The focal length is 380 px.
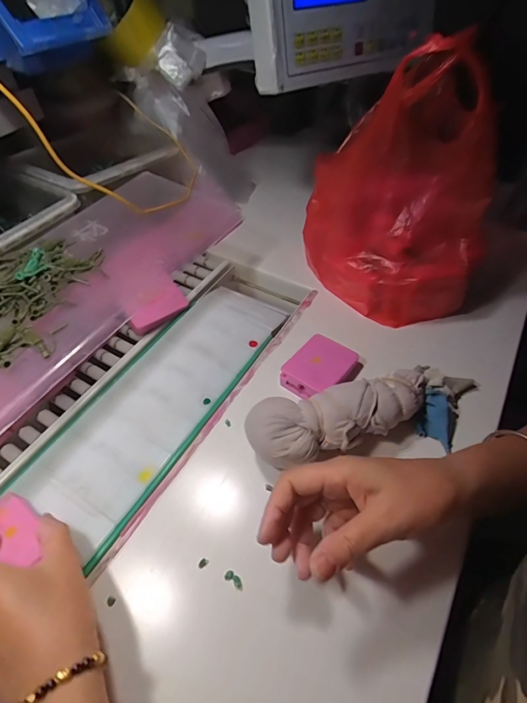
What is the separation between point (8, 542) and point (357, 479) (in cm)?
28.1

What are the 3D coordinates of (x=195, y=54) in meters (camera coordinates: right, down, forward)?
(-0.097, -0.422, 0.542)

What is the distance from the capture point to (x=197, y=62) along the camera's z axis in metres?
0.55

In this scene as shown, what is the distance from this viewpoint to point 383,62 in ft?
1.73

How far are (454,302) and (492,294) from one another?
0.11 m

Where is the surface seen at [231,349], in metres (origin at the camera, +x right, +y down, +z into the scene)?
(-0.039, -0.002, 0.461)

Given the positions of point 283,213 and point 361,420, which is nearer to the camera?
point 361,420

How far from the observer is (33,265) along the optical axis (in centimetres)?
38.1

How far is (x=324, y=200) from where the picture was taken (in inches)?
18.17

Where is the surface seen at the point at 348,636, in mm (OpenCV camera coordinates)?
(64, 215, 287)

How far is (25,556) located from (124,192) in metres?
0.45

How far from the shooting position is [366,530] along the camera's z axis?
24.0cm

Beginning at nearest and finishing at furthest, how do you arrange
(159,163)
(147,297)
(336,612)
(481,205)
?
1. (336,612)
2. (481,205)
3. (147,297)
4. (159,163)

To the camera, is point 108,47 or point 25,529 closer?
point 25,529

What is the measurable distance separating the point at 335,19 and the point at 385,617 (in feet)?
2.04

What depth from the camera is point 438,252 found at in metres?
0.42

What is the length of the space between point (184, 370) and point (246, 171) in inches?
18.41

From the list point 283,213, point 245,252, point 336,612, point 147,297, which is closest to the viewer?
point 336,612

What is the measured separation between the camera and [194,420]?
0.40 meters

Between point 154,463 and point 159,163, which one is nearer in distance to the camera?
point 154,463

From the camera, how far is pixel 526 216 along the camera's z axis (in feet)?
2.36

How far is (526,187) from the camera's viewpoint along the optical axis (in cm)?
63.4

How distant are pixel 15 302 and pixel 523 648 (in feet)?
1.55
